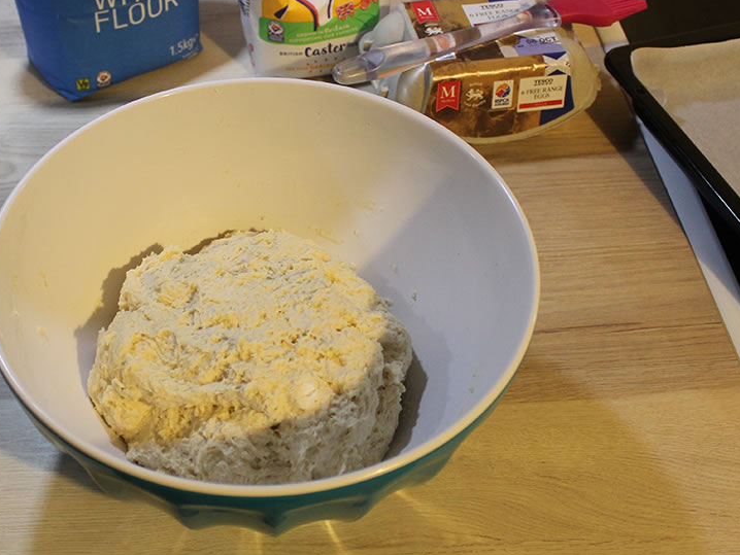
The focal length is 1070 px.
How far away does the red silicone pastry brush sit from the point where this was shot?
about 72.2 centimeters
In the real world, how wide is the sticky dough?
about 15.6 centimeters
